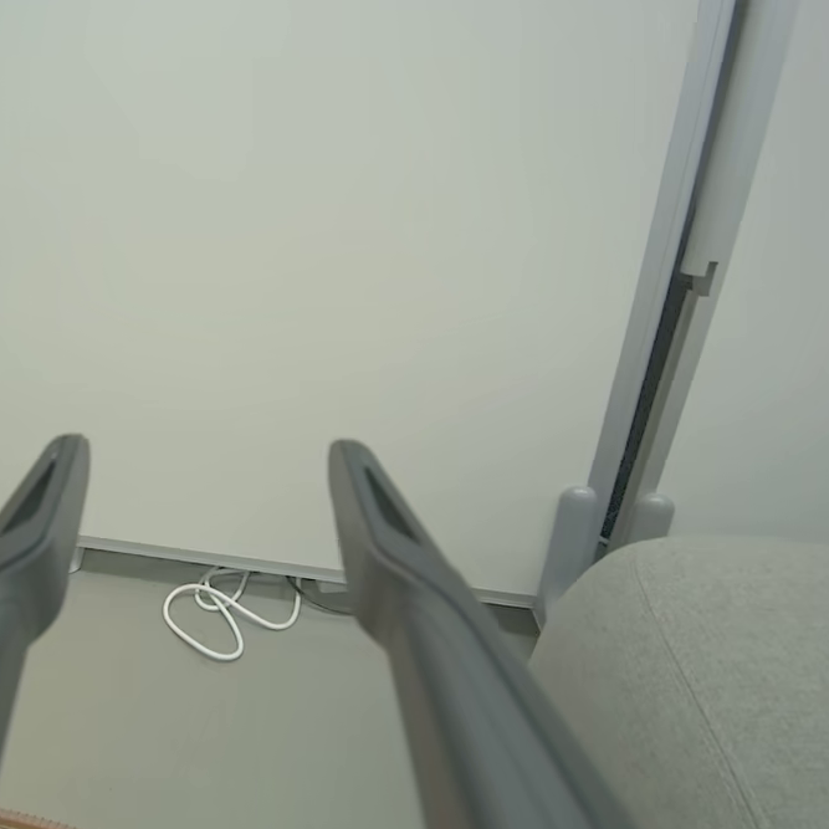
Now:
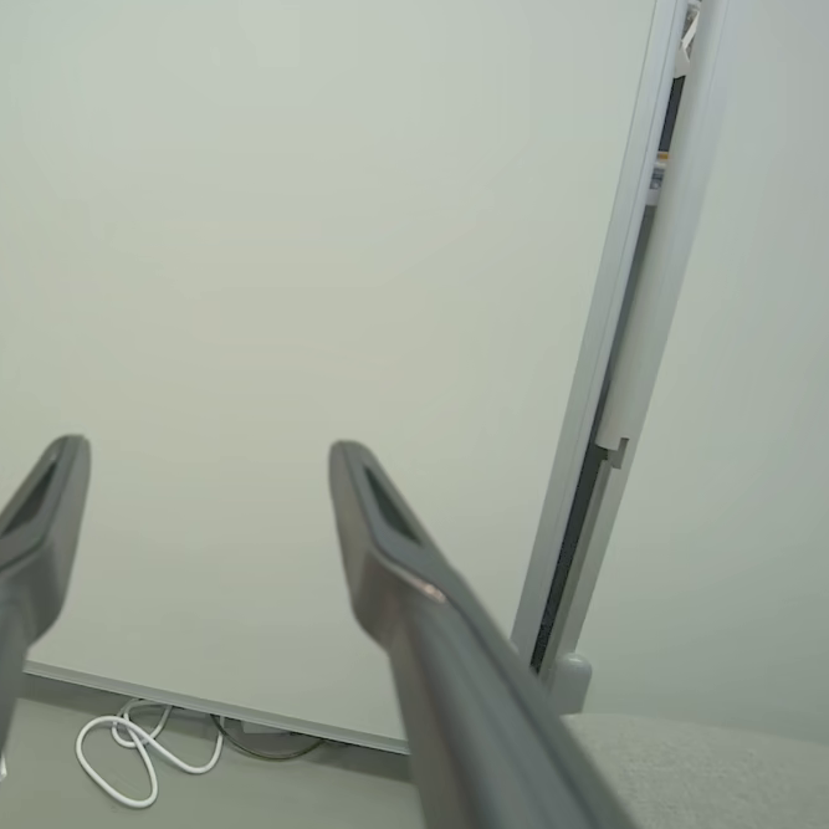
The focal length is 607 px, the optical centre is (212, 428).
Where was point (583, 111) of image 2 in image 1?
out of view
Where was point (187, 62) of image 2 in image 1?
out of view
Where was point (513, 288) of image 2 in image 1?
[587, 104]
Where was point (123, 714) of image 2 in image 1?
[204, 581]
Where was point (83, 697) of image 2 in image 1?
[166, 569]
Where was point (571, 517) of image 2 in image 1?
[651, 354]
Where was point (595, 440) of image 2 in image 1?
[680, 269]
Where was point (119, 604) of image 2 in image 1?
[190, 481]
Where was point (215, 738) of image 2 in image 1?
[293, 598]
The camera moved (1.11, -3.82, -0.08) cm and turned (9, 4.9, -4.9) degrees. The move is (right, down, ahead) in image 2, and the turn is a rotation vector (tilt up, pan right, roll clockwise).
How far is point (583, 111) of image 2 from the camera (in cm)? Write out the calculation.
In image 1: out of view, so can't triangulate
Depth by eye ≈ 56.2 cm
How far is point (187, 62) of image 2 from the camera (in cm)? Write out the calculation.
In image 1: out of view, so can't triangulate
Depth by eye ≈ 62.1 cm
